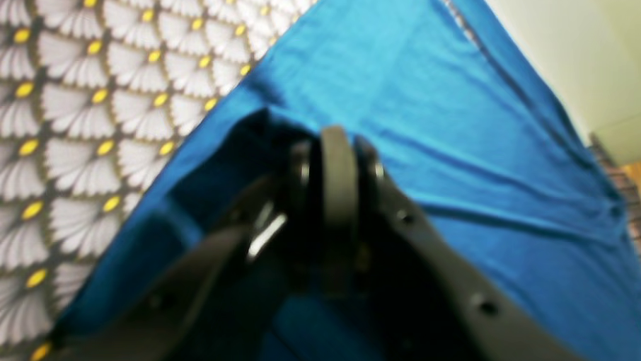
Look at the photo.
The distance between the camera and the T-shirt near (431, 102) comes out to 0.37 meters.
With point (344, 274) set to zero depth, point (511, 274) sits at 0.24 meters.
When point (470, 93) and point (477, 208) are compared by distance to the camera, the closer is point (477, 208).
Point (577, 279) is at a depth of 0.43 meters.
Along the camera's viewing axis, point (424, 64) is 0.39 meters out.
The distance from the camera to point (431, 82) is 0.38 meters.
